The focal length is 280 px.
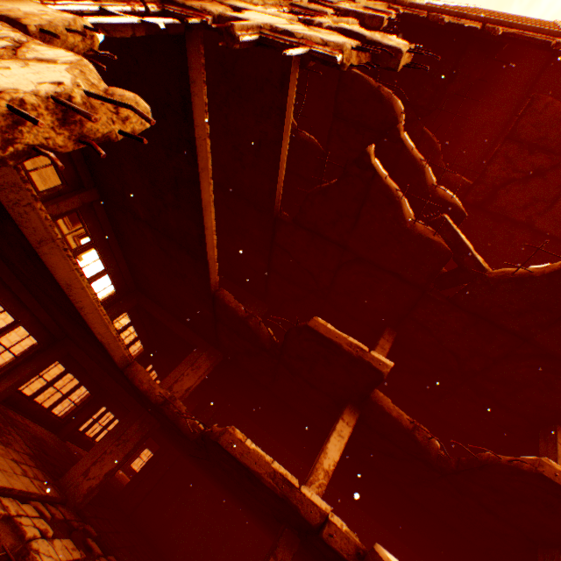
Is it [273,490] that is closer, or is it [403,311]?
[273,490]

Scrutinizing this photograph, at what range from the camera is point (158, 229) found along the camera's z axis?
7969mm

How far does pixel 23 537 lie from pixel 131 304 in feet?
26.8

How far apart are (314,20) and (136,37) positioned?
2.15 metres

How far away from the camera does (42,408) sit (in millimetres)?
11430

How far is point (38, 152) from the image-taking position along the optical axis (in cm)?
103

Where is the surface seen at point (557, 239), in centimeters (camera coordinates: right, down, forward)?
(1011, -149, 1023)

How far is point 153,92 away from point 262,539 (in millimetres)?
15083

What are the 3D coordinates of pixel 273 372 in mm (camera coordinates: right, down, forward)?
(-246, 3021, 9250)

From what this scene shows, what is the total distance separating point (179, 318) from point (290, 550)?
8242 millimetres

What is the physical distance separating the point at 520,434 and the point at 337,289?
282 inches

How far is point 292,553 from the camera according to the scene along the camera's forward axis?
539 cm

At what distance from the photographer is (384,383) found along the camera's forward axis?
11094 mm

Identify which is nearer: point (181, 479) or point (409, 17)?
point (409, 17)

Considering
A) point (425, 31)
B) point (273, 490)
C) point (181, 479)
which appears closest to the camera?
point (273, 490)

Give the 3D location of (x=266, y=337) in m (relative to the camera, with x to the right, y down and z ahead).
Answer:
(-0.40, 1.69, 8.23)

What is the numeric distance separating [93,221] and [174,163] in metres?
5.30

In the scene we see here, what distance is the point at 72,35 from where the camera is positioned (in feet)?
5.86

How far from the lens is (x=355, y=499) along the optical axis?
39.0 feet

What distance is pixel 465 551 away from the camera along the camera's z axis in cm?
870

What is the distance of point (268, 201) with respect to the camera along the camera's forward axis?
903 cm

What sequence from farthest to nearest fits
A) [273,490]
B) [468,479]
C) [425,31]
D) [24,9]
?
[425,31]
[468,479]
[273,490]
[24,9]

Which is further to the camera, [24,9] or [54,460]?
[54,460]
